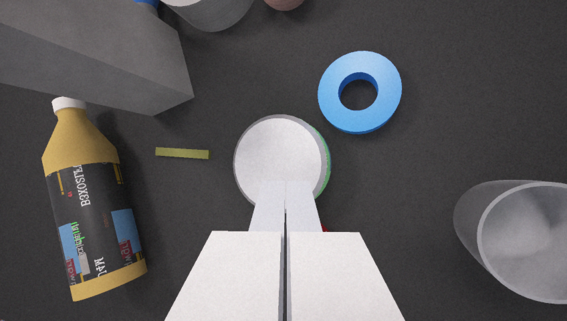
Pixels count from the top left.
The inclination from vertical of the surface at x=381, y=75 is 90°.
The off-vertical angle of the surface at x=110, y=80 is 0°.
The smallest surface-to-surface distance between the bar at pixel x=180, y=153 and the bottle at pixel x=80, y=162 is 0.04 metres.
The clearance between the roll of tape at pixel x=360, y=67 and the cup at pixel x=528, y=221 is 0.08 metres.
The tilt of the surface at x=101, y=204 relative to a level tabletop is 64°.
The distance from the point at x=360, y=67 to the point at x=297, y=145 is 0.08 metres.
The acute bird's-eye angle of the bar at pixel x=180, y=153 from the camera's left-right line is 4°.
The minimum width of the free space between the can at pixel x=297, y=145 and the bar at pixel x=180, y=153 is 0.04 metres.
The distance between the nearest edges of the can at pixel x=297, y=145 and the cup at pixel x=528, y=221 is 0.10 metres.
